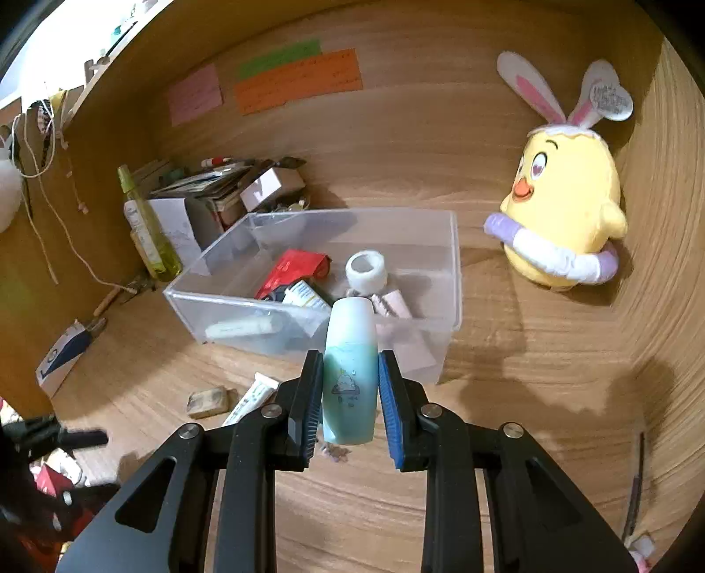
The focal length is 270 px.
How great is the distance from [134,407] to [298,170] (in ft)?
1.318

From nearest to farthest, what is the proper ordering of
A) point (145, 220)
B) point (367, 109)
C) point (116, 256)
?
point (367, 109), point (145, 220), point (116, 256)

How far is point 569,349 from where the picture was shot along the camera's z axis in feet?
0.611

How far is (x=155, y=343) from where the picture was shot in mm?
285

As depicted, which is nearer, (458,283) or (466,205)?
(458,283)

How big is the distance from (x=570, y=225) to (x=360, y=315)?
206 millimetres

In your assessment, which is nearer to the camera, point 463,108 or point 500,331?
point 500,331

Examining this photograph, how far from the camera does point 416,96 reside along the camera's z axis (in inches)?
10.83

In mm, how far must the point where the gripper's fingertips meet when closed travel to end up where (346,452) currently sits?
84

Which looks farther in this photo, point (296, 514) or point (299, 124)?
point (299, 124)

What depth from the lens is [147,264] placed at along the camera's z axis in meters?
0.391

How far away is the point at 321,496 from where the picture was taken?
14.3 centimetres

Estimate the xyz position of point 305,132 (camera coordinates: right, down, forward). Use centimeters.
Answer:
(-6.2, -24.0, 35.4)

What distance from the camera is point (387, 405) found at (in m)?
0.090

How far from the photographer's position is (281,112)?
0.339 meters

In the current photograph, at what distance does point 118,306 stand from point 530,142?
66.8 cm

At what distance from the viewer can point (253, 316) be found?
20.3 cm

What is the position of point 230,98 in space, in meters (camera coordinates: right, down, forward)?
(-0.194, -0.325, 0.336)

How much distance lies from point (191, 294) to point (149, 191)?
345mm

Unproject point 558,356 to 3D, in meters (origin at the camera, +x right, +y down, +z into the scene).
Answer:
(0.189, 0.057, 0.184)

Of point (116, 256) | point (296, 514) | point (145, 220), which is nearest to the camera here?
point (296, 514)

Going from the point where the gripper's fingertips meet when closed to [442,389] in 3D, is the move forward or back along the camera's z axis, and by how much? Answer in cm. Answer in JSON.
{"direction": "forward", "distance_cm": 6.3}

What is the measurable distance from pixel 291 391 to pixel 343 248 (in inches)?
9.83

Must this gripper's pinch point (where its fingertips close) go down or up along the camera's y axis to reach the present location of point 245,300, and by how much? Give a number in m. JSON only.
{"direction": "up", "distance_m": 0.031}

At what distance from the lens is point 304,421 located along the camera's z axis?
0.248 ft

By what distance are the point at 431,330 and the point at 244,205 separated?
33.9cm

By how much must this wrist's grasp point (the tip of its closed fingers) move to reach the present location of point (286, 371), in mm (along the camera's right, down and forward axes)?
(-56, 33, 103)
